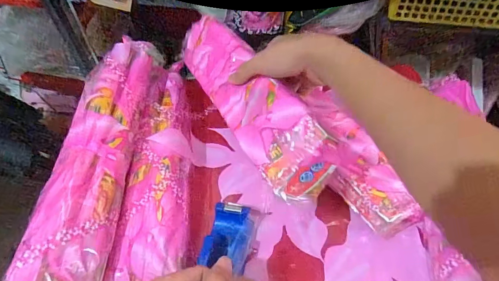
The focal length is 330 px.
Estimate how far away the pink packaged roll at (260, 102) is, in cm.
43.3
